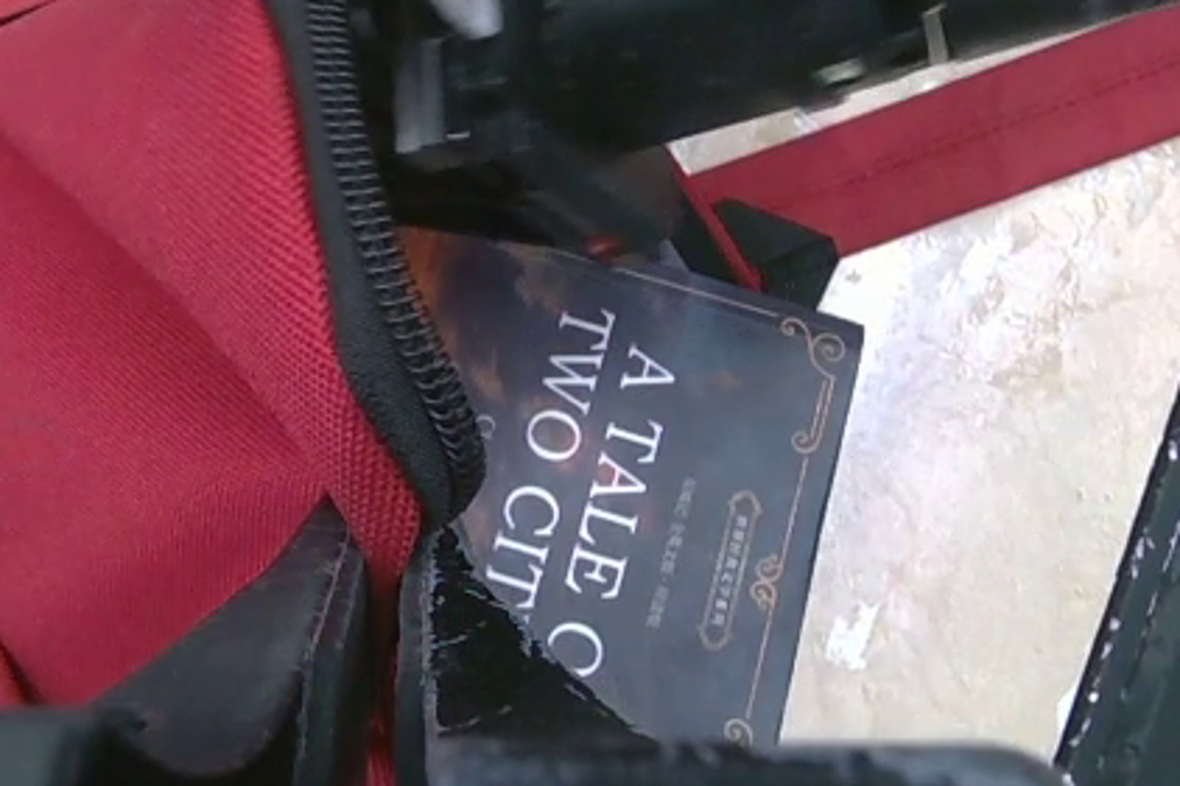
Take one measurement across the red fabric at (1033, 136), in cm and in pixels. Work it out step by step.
True size ≈ 4.1 cm
Opposite edges: (1008, 66), (1048, 179)
Apparent size = √((1048 − 1008)² + (179 − 66)²) = 120 px
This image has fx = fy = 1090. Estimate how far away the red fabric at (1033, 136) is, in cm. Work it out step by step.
Depth = focal length × true size / apparent size = 1090 × 4.1 / 120 = 37.2 cm
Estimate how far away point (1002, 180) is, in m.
0.36
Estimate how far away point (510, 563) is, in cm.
27.0
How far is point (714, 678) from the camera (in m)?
0.26
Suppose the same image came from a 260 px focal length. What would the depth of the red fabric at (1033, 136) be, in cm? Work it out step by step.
Depth = focal length × true size / apparent size = 260 × 4.1 / 120 = 8.9 cm
